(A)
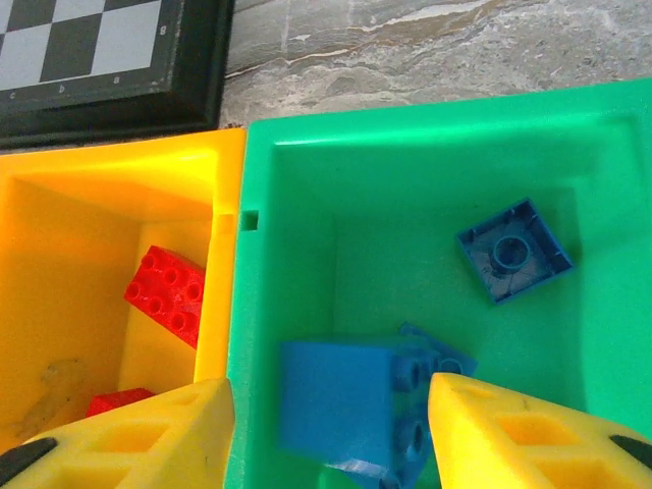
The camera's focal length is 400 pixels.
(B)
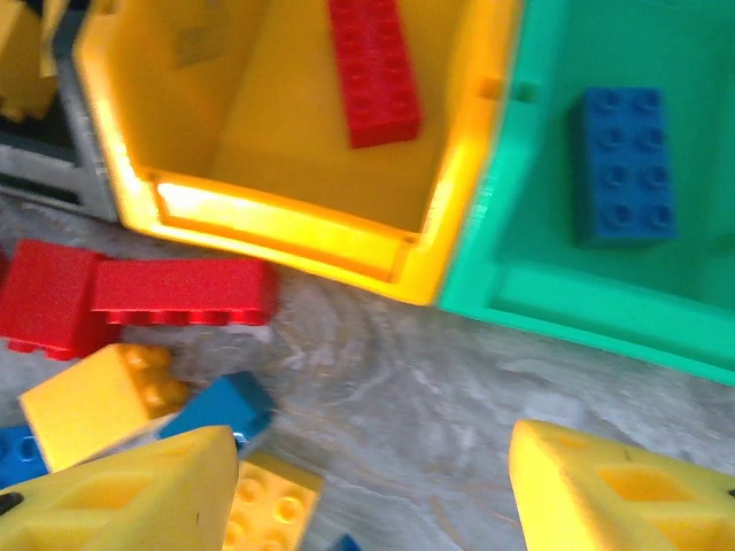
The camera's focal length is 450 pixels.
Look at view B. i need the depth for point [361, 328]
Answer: roughly 0.193 meters
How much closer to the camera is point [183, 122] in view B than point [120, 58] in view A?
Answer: 0.044 meters
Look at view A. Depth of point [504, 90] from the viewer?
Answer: roughly 0.189 meters
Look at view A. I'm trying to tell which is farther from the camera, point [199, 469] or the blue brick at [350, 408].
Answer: the blue brick at [350, 408]
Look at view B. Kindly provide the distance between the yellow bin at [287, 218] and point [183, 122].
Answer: roughly 0.060 meters
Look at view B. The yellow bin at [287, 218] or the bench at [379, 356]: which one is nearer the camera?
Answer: the yellow bin
